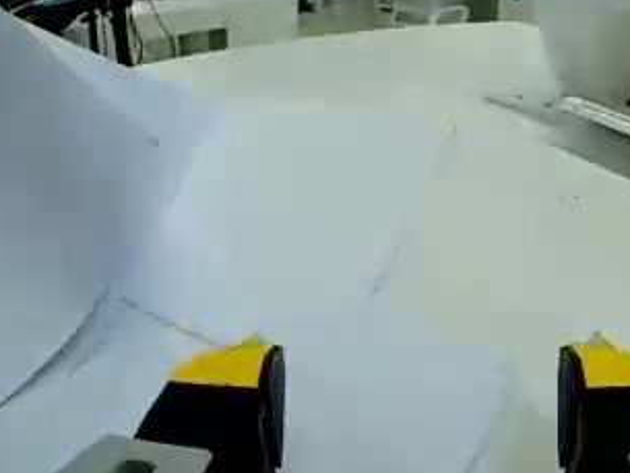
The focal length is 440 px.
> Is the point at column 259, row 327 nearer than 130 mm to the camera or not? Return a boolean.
false
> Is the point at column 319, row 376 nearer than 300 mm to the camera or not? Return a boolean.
true
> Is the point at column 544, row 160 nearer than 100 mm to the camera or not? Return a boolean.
false
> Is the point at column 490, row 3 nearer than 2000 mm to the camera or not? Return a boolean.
false
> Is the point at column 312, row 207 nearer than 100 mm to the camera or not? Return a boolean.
false
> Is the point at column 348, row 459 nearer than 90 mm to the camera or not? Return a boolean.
false
